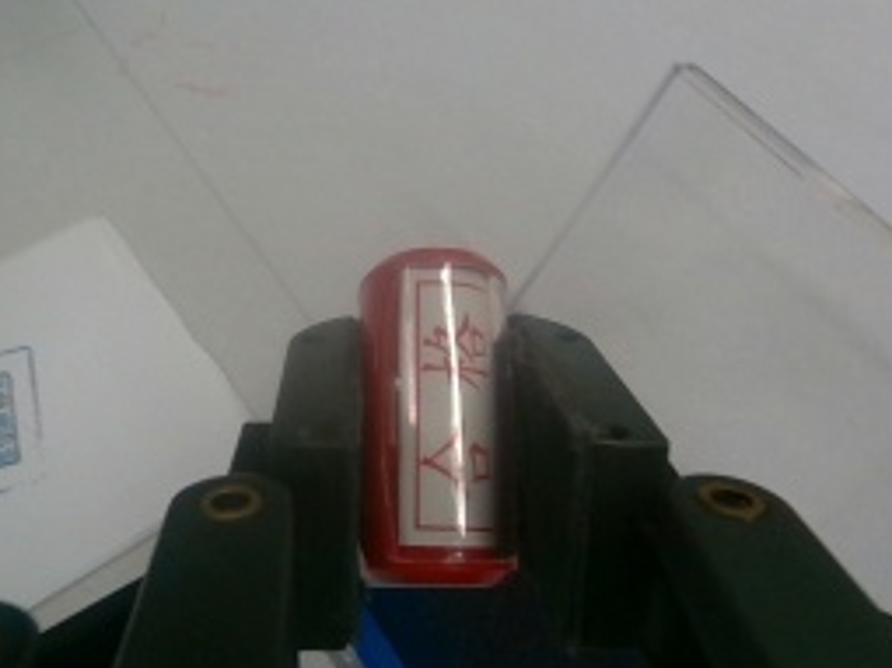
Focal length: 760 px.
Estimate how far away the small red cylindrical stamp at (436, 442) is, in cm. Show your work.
Real size ~ 4.0 cm
Edge pixels: (434, 249), (439, 581)
Size in pixels = sqrt((439 - 434)**2 + (581 - 249)**2) = 332 px
Depth = focal length * real size / size in pixels = 760 * 4.0 / 332 = 9.2 cm
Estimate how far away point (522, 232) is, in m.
0.25
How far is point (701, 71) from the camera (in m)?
0.29
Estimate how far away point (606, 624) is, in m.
0.08
